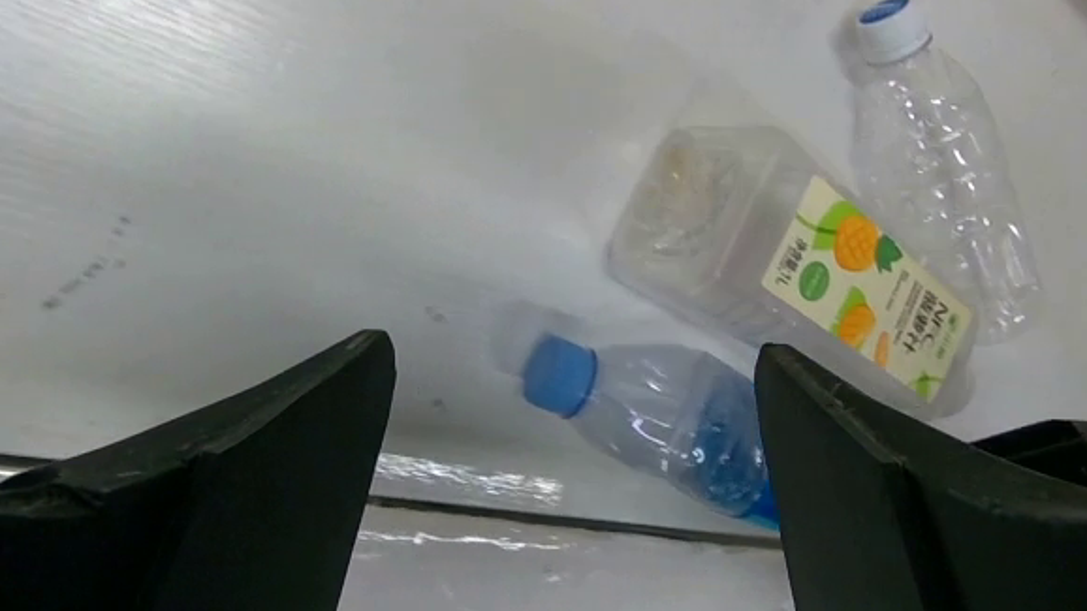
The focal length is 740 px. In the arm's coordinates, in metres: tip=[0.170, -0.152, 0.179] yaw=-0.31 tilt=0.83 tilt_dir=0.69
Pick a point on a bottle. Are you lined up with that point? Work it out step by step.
Bottle: pixel (931, 173)
Going straight down, the gripper lands at: (365, 238)
Offset right in the image ≈ 0.316 m
Offset up in the image ≈ 0.016 m
Image right, in the arm's axes = (cos(yaw), sin(yaw)) = (cos(-0.31), sin(-0.31)) = (0.952, -0.305)
Image up, in the arm's axes = (-sin(yaw), cos(yaw)) = (0.305, 0.952)
Move = offset right × image right + offset up × image up = 0.316 × (0.952, -0.305) + 0.016 × (0.305, 0.952) = (0.306, -0.081) m
New position = tip + move = (0.170, -0.152) + (0.306, -0.081) = (0.476, -0.233) m
Distance to move = √(0.306² + (-0.081)²) = 0.317 m
Lined up (within 0.02 m)? 0.317 ≥ 0.02, so no
